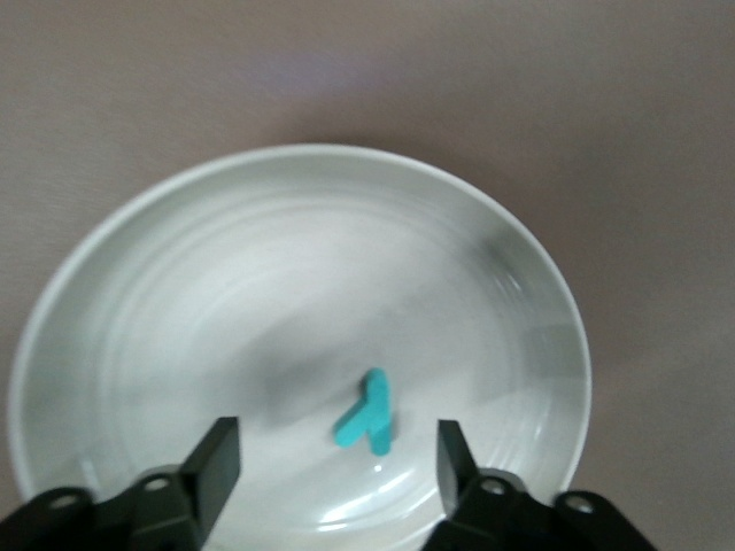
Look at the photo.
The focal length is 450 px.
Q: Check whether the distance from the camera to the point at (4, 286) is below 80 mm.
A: Nope
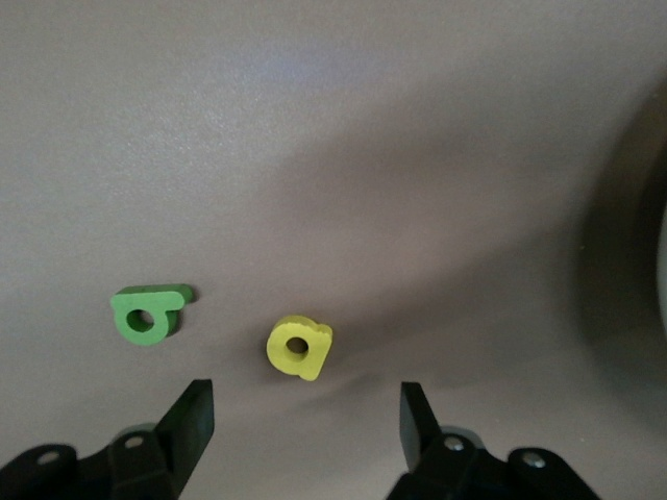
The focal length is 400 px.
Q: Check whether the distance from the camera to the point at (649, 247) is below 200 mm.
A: Yep
